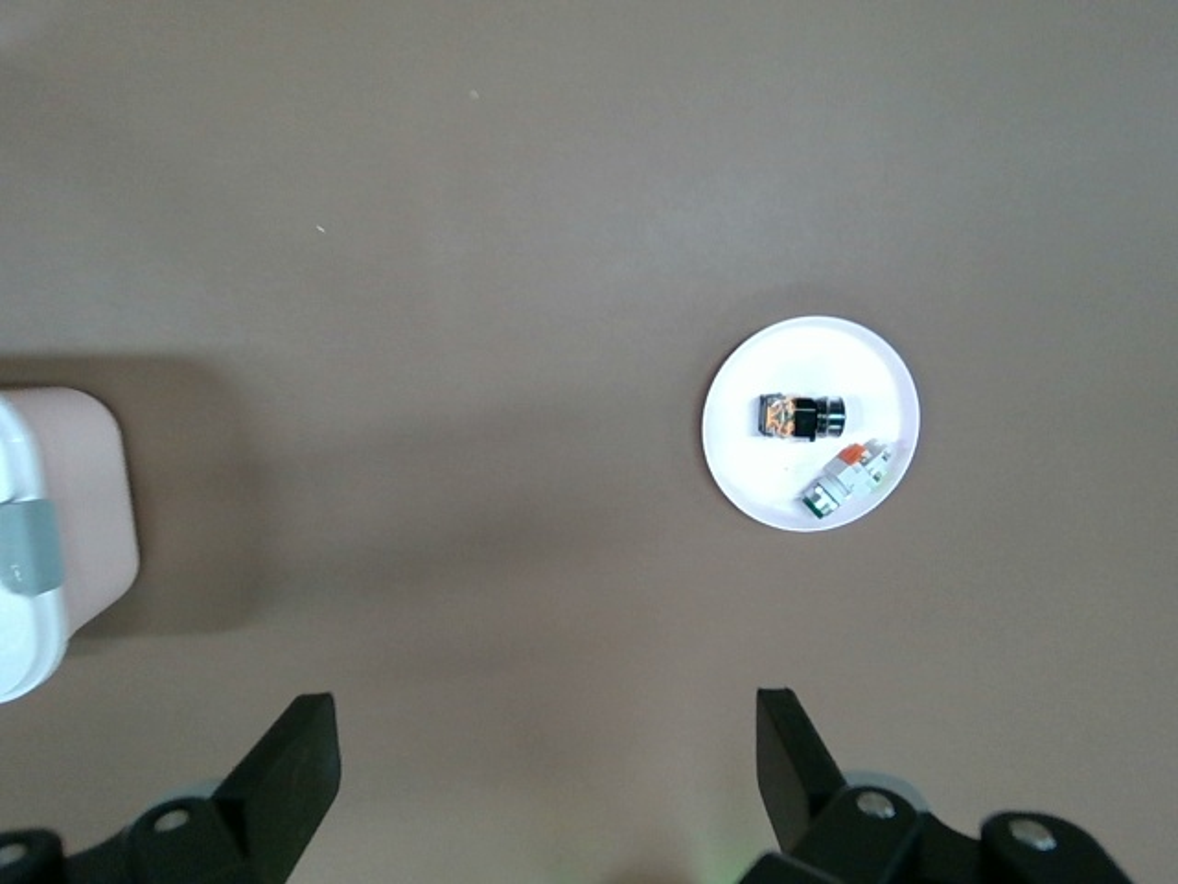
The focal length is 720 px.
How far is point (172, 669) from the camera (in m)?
0.67
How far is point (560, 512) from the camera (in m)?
0.64
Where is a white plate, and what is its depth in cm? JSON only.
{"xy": [812, 354], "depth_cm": 60.9}
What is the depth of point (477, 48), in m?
0.57
